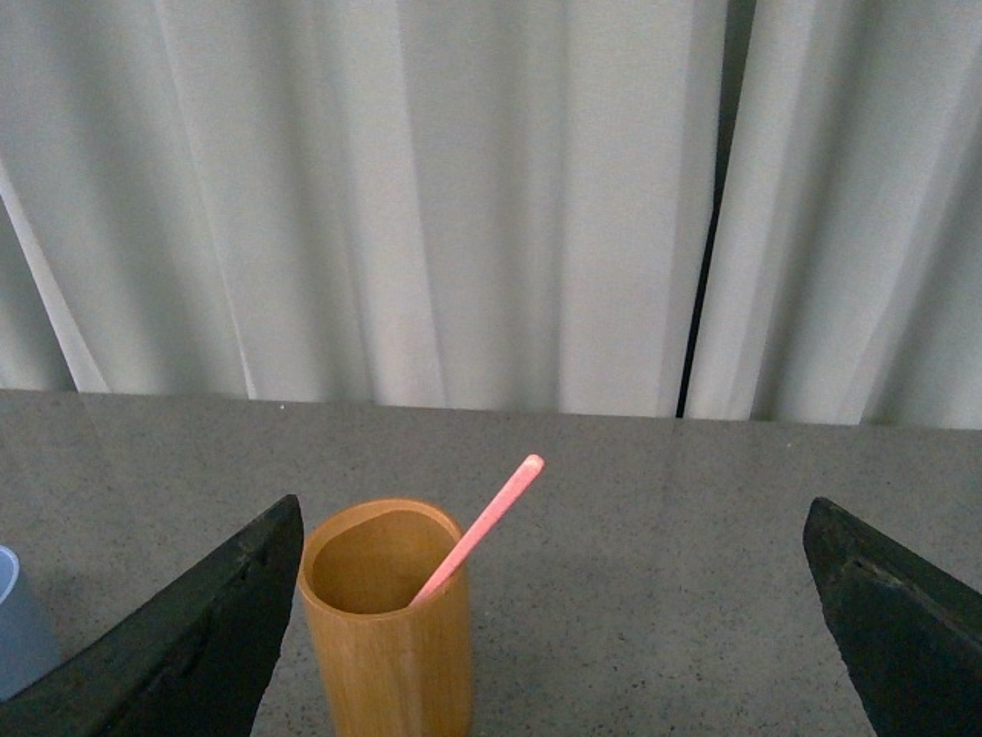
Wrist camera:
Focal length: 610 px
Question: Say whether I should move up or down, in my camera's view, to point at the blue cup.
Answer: Seen from the hand camera, aiming at the blue cup calls for a shift down.

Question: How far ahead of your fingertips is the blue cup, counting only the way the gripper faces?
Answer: The remaining forward travel before the fingers are even with the blue cup is 14 centimetres.

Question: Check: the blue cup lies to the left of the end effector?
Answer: Yes.

